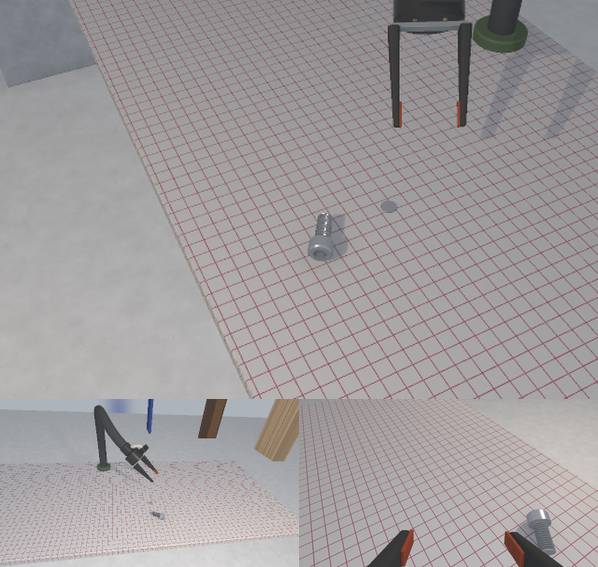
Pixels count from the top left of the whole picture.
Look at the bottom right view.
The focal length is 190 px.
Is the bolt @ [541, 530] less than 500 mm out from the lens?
Yes.

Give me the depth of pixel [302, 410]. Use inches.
Approximately 23.9 in.

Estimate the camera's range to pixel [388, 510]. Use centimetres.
Approximately 32.4 cm.

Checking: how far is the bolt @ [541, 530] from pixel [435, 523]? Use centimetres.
Approximately 15.5 cm.

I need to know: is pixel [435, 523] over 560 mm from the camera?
No.

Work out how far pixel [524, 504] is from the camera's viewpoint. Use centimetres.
Approximately 31.8 cm.

